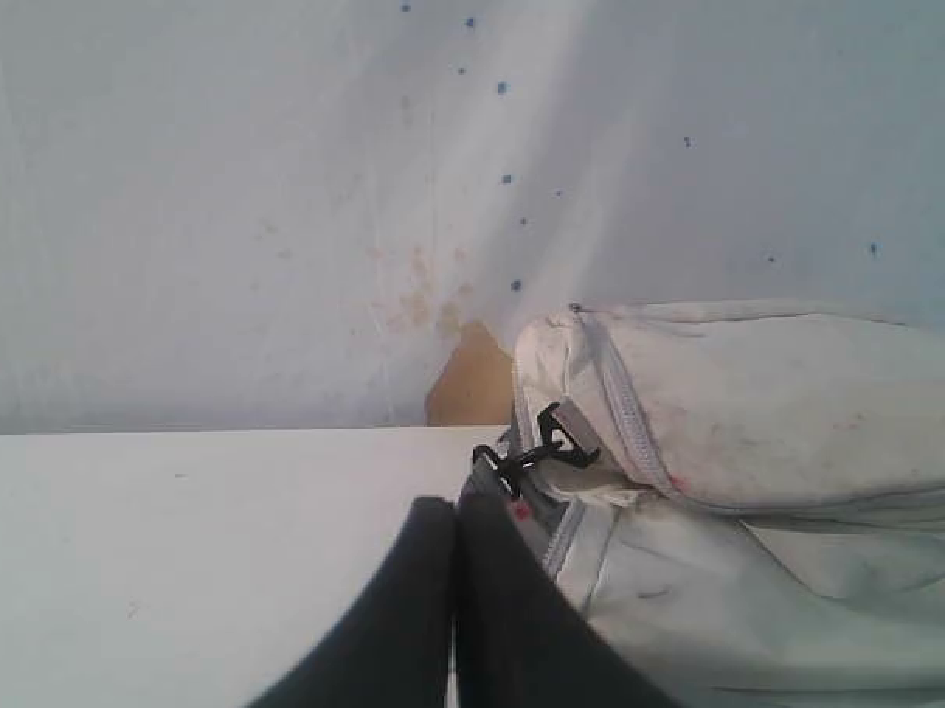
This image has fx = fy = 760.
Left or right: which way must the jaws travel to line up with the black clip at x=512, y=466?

right

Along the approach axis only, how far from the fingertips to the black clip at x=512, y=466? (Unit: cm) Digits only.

39.0

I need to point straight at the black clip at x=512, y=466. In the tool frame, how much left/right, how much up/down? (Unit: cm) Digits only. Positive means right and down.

4.6, 21.3

